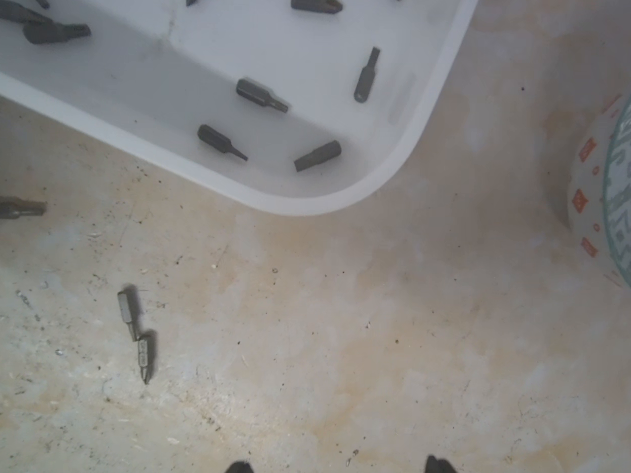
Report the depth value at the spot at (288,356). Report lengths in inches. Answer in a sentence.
The camera sees the spot at (288,356) at a depth of 7.5 inches.
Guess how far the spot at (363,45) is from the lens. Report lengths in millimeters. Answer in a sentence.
The estimated depth of the spot at (363,45) from the camera is 181 millimeters.
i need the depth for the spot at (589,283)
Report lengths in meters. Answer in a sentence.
Along the camera's viewing axis, the spot at (589,283) is 0.204 meters out.
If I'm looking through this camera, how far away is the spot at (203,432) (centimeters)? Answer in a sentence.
The spot at (203,432) lies at roughly 18.8 centimeters from the camera.
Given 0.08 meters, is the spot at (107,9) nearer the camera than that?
no
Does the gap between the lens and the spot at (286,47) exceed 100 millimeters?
yes
